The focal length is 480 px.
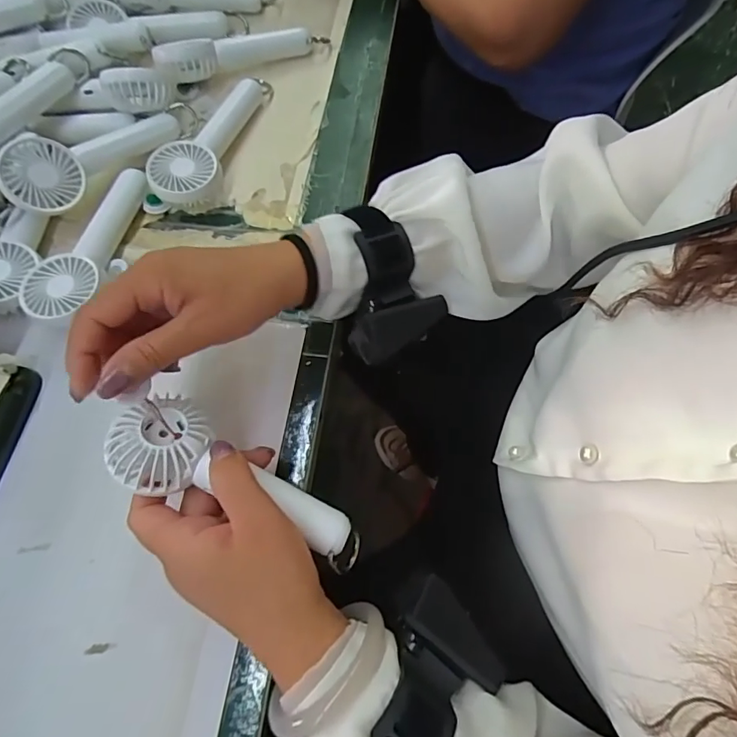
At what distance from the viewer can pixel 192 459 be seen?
28.0cm

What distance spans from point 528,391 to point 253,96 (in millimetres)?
364

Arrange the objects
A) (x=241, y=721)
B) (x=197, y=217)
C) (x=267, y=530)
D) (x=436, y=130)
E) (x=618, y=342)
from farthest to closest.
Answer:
(x=436, y=130), (x=197, y=217), (x=241, y=721), (x=267, y=530), (x=618, y=342)

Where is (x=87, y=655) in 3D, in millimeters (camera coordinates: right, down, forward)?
(-169, 170, 317)

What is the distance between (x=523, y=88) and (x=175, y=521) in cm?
55.8

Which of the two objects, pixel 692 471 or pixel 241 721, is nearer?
pixel 692 471

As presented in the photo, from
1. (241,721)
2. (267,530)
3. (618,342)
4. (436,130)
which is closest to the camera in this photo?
(618,342)

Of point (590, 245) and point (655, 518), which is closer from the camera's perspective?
point (655, 518)

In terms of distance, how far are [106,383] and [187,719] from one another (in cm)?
20.3

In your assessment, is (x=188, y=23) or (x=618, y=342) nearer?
(x=618, y=342)

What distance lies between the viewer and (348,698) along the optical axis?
0.808 feet

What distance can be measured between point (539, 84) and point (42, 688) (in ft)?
2.22

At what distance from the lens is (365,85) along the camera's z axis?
443 millimetres

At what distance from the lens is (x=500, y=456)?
1.080 ft

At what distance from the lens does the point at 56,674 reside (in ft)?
1.03

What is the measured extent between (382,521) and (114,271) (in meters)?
0.92

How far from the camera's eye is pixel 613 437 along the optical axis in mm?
231

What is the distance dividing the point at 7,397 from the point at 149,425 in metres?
0.14

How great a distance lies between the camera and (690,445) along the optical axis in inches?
7.81

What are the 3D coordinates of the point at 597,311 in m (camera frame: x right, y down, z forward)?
(0.116, -0.030, 0.237)

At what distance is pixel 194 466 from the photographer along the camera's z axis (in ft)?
0.93

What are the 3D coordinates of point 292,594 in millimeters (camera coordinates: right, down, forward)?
(-37, 110, 252)

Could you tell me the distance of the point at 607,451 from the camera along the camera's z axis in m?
0.23
